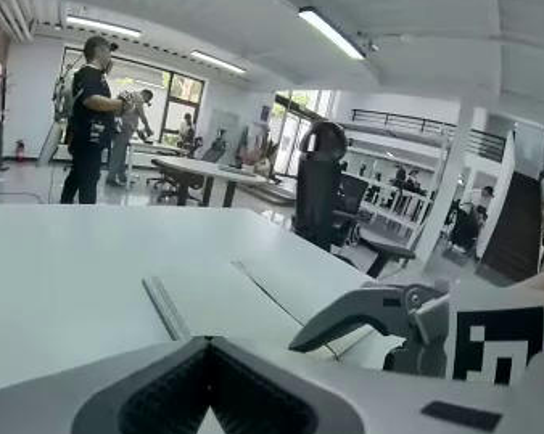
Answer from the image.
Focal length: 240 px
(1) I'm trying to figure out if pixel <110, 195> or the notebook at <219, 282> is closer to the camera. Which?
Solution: The notebook at <219, 282> is nearer.
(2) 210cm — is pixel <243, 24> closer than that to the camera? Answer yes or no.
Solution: no
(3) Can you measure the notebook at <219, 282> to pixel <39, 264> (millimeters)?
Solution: Roughly 262mm in a straight line.
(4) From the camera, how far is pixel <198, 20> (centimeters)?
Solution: Approximately 305.5cm.
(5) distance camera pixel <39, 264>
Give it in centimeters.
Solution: I'd say 22.4cm.
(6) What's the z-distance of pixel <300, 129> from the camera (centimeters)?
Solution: Estimated at 520.7cm.
